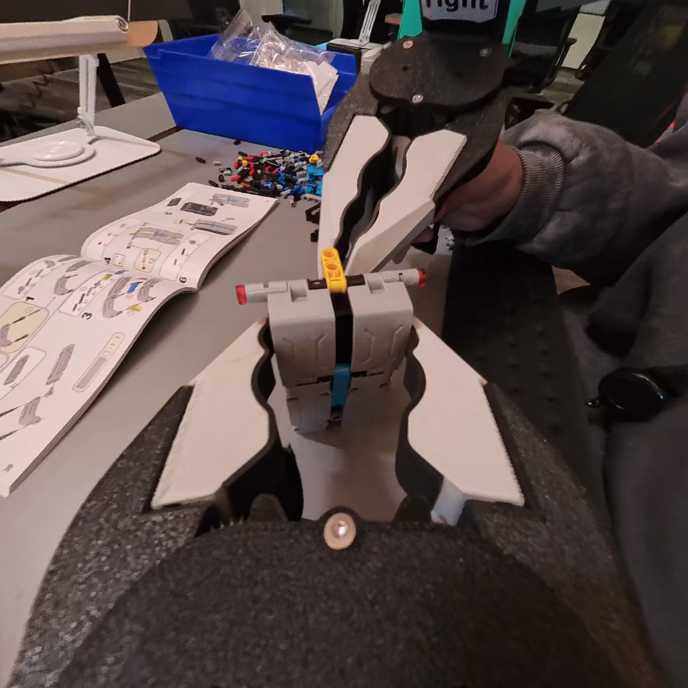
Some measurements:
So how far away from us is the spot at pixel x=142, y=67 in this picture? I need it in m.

3.245 metres

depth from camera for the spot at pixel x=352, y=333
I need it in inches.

4.7 inches

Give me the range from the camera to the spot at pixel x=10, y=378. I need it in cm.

19.8 centimetres

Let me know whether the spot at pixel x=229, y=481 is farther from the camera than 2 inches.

yes

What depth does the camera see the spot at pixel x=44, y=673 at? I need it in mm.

40 millimetres

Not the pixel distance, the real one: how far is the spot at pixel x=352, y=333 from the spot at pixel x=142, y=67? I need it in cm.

495.8 centimetres

